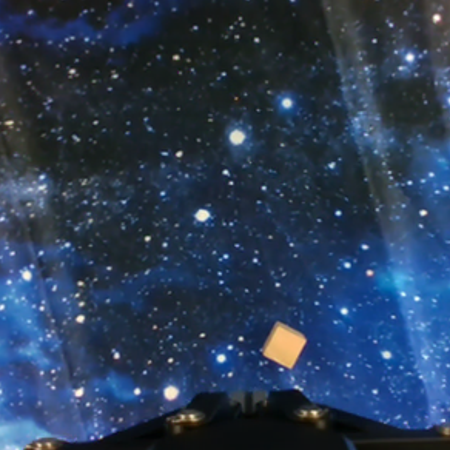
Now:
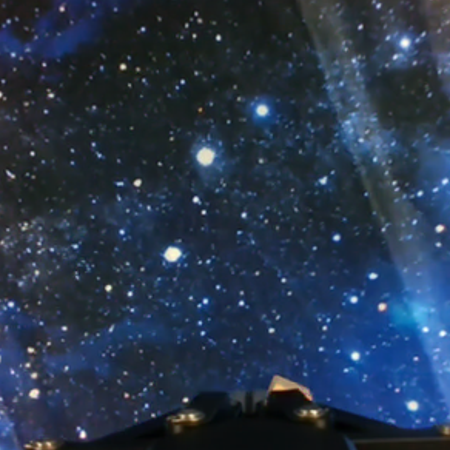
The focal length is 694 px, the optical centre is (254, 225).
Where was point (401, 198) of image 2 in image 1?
[394, 185]
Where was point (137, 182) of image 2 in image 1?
[179, 154]
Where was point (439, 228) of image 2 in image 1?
[423, 213]
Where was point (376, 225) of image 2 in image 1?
[372, 206]
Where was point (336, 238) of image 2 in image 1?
[338, 213]
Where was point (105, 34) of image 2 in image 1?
[164, 29]
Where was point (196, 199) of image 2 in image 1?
[226, 172]
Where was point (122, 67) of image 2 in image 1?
[175, 57]
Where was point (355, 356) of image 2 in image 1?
[343, 311]
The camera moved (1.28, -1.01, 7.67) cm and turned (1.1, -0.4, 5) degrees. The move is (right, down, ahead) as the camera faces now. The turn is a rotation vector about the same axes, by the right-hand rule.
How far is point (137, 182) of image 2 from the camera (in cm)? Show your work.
Same point in image 1: (179, 154)
Lens distortion: small
Corrected for the turn = (179, 154) rotated by (-1.1, 0.4, -5) degrees = (179, 174)
Shift in x = 179 - 137 = 42 px
Pixels from centre = 179 - 254 = -75 px
Depth = (focal length * move right - pixels from centre * move ahead) / shift = (694 * 1.28 - (-75) * 7.67) / 42 = (888.32 - (-575.25)) / 42 = 1463.57 / 42 = 34.8 cm
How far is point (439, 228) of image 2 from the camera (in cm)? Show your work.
Same point in image 1: (423, 213)
Lens distortion: small
Corrected for the turn = (423, 213) rotated by (-1.1, 0.4, -5) degrees = (427, 211)
Shift in y = 211 - 228 = -17 px
Pixels from centre = 211 - 225 = -14 px
Depth = (focal length * move down - pixels from centre * move ahead) / shift = (694 * (-1.01) - (-14) * 7.67) / (-17) = (-700.94 - (-107.38)) / (-17) = -593.56 / (-17) = 34.9 cm
